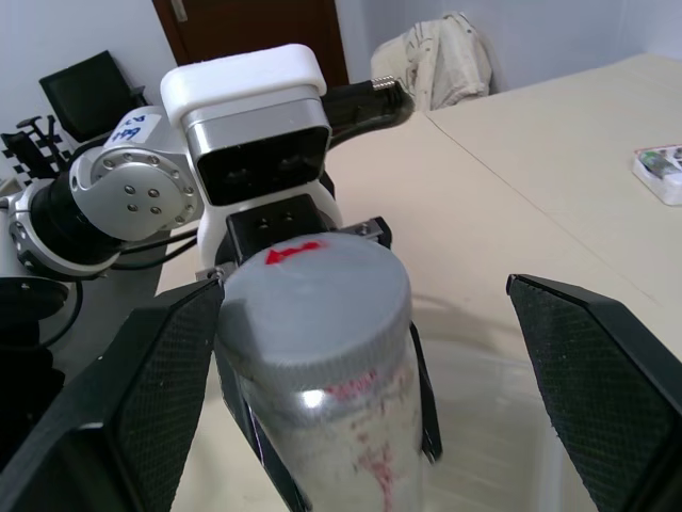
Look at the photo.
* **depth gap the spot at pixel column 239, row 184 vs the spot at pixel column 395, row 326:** 4.3 cm
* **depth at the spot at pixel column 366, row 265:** 10.5 cm
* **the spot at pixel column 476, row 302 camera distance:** 33.0 cm
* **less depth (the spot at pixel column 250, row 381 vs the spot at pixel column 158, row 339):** the spot at pixel column 158, row 339
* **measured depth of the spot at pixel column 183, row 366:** 7.5 cm
